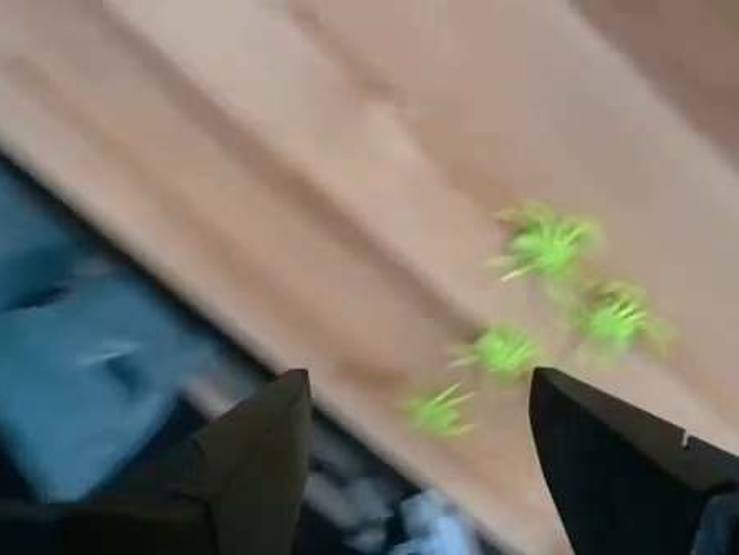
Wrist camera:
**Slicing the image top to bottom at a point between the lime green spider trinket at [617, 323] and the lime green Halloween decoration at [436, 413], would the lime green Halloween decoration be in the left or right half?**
left

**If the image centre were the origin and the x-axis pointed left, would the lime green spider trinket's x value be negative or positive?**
negative

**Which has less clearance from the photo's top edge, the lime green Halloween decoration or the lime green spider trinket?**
the lime green spider trinket

